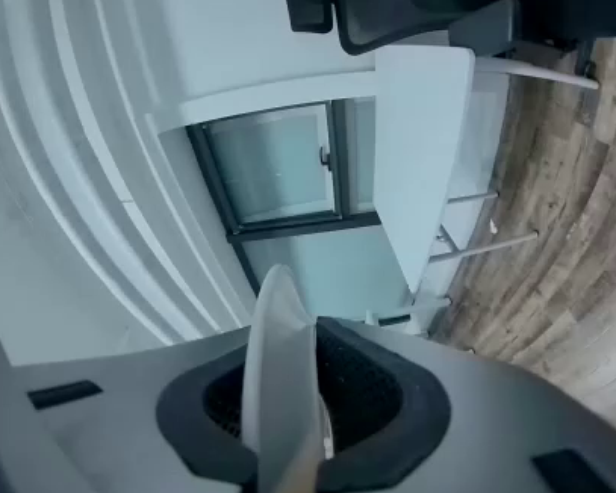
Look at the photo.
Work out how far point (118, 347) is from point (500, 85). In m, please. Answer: 3.46 m.
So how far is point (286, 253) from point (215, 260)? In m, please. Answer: 0.62 m.
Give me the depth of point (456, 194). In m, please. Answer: 1.27 m.
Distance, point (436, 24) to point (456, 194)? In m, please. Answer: 1.03 m.
